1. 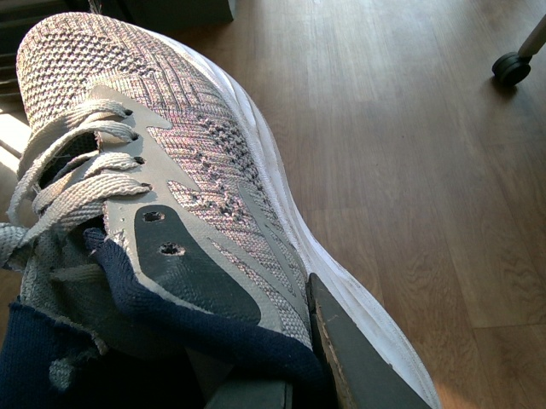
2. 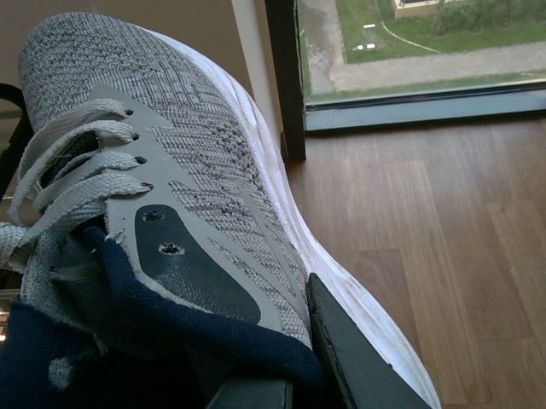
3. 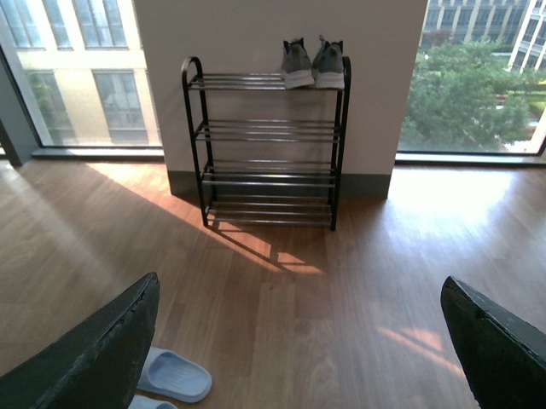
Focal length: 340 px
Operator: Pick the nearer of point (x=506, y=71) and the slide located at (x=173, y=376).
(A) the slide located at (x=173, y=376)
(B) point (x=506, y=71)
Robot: A
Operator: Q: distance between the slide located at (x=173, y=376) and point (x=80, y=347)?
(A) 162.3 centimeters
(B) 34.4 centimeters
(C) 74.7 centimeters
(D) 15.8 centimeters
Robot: C
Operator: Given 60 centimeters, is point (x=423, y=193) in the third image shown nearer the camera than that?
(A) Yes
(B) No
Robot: B
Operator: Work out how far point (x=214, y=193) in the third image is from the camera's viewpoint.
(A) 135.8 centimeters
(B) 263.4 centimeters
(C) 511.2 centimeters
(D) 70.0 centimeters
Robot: A
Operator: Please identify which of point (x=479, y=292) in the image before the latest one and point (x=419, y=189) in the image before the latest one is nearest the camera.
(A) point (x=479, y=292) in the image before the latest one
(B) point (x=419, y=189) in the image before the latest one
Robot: A
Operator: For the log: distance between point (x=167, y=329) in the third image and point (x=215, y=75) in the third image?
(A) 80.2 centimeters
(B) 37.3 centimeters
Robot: A
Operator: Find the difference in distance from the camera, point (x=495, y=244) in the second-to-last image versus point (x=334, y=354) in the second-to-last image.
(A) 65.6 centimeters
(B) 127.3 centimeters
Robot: A
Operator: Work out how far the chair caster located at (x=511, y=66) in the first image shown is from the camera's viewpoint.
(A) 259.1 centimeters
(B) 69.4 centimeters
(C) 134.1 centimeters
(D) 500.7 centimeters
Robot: B
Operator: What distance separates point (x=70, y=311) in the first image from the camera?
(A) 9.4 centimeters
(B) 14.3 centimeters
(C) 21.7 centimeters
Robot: A
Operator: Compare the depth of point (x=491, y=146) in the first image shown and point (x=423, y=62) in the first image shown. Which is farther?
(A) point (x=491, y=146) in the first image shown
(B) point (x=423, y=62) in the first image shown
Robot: B
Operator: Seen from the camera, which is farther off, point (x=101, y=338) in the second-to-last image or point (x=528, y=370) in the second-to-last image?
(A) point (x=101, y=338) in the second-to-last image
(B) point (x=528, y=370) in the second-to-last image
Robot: B
